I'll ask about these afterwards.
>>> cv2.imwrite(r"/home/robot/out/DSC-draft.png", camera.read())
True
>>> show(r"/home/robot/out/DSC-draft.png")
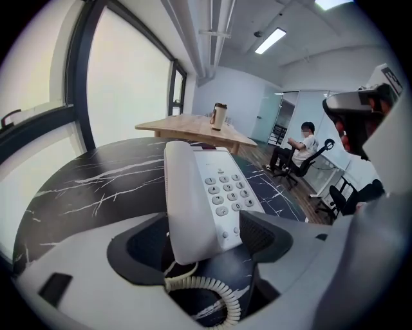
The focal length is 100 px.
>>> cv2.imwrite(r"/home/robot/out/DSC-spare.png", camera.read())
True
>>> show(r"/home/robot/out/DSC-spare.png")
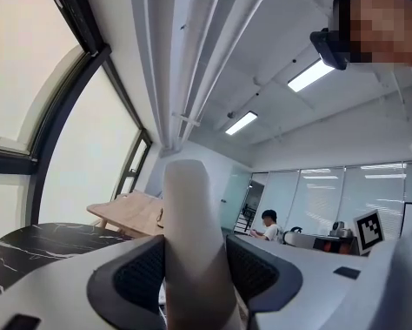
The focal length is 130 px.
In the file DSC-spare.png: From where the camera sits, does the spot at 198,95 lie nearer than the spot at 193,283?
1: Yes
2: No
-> 2
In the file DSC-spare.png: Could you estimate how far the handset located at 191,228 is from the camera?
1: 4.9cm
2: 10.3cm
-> 2
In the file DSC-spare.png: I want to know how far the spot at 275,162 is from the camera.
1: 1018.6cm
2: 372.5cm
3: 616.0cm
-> 2
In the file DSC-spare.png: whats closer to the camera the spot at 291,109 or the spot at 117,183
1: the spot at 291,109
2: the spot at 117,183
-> 2
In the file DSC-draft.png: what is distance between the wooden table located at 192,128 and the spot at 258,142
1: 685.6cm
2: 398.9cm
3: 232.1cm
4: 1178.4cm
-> 2
